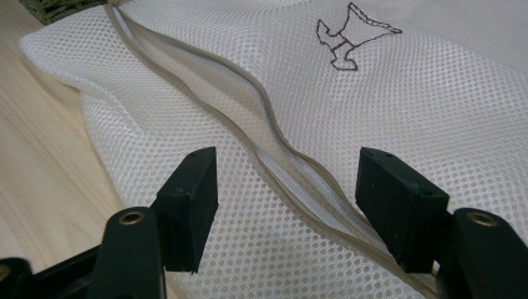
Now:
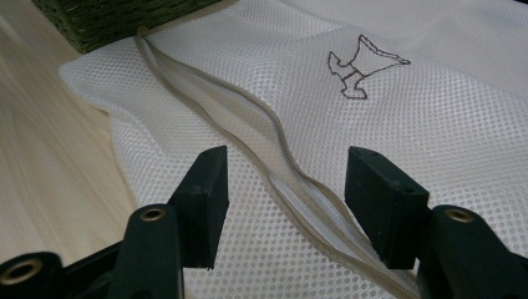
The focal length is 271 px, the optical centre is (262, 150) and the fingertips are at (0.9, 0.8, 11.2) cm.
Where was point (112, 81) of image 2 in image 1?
[82, 55]
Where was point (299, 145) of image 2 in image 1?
[287, 119]
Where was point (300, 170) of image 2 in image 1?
[289, 145]
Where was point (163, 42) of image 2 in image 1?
[138, 12]
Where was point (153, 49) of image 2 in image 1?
[126, 18]
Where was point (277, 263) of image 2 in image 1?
[267, 242]
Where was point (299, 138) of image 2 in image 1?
[287, 112]
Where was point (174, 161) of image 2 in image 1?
[154, 139]
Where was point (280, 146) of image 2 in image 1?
[268, 120]
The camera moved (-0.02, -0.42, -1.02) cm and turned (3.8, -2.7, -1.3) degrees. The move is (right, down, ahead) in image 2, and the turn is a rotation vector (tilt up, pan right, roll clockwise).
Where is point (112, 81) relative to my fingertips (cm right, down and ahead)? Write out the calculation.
Match in image 1: (82, 55)
Lens distortion: small
Without the rotation = (82, 55) rotated by (-3.8, 2.7, 1.3) degrees = (105, 73)
Parallax in y = 73 − 81 = -8 px, too small to triangulate
Estimated depth ≈ 22.7 cm
Right of the camera = (x − centre x) × depth ÷ focal length = (112 − 262) × 22.7 ÷ 271 = -12.6 cm
Down from the camera = (y − centre y) × depth ÷ focal length = (81 − 150) × 22.7 ÷ 271 = -5.8 cm
From the fingertips = (right, down, depth) − fingertips = (-12.6, -5.8, 22.7) − (0.9, 0.8, 11.2) = (-13.5, -6.6, 11.5) cm
Between the fingers? no
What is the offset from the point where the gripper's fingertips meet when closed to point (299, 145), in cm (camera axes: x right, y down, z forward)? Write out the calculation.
Match in image 1: (287, 119)
Lens distortion: small
Without the rotation = (287, 119) rotated by (-3.8, 2.7, 1.3) degrees = (300, 138)
Parallax in y = 138 − 145 = -7 px, too small to triangulate
Estimated depth ≈ 18.1 cm
Right of the camera = (x − centre x) × depth ÷ focal length = (299 − 262) × 18.1 ÷ 271 = 2.5 cm
Down from the camera = (y − centre y) × depth ÷ focal length = (145 − 150) × 18.1 ÷ 271 = -0.3 cm
From the fingertips = (right, down, depth) − fingertips = (2.5, -0.3, 18.1) − (0.9, 0.8, 11.2) = (1.6, -1.1, 6.9) cm
Between the fingers? no
